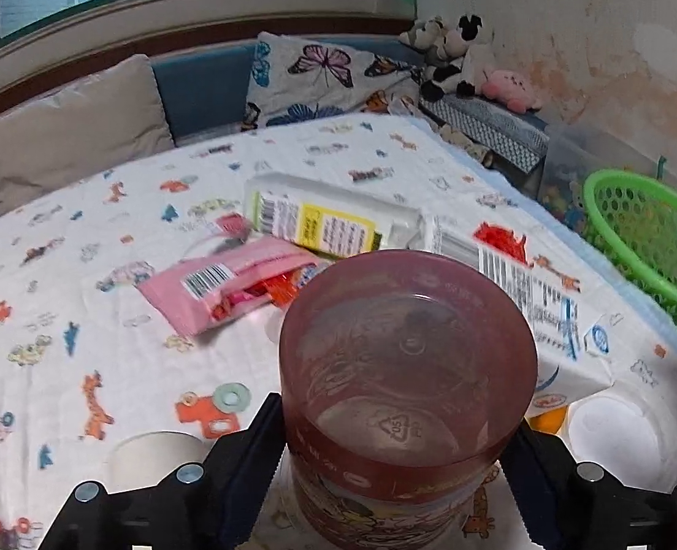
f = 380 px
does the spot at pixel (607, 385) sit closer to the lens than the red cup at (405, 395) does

nope

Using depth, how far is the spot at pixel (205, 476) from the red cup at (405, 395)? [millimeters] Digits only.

48

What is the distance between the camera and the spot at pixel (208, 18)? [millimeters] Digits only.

1394

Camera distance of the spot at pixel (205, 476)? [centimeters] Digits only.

7.1

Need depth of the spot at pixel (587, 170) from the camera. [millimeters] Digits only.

735

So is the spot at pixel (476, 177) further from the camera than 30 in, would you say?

nope

